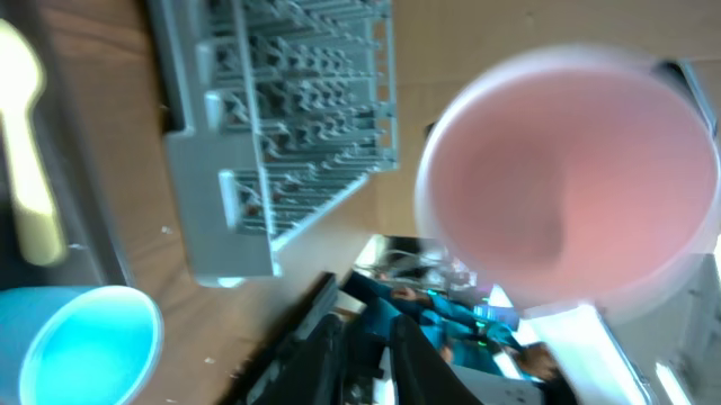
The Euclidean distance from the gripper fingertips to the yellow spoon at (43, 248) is 265 mm.
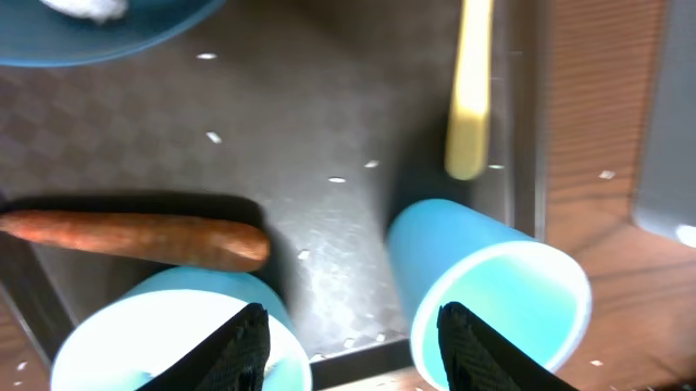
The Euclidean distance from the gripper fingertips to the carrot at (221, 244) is 103 mm.
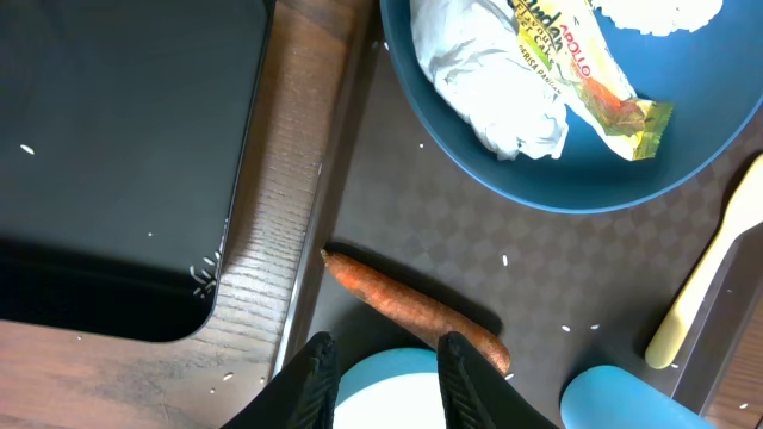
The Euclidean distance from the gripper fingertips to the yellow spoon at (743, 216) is 286 mm.
